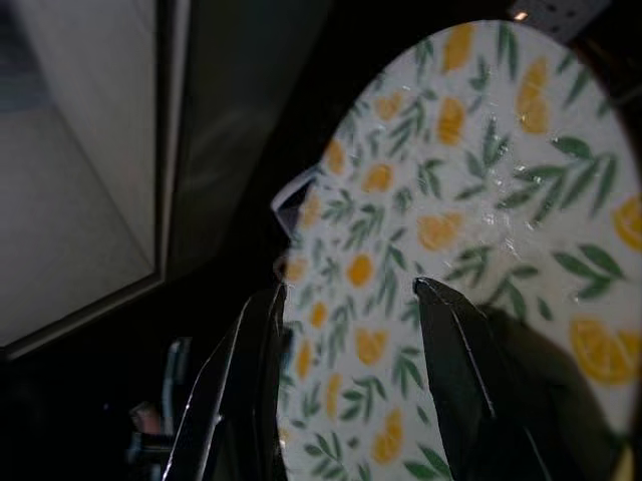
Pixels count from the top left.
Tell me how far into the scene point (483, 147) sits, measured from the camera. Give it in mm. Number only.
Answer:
139
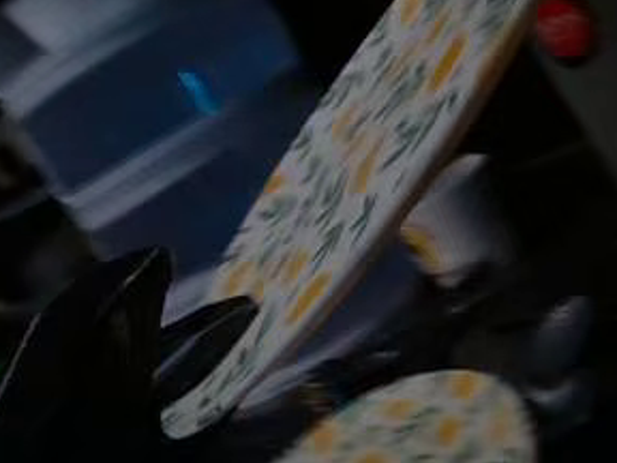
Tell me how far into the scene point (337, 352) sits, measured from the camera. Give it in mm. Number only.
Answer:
649
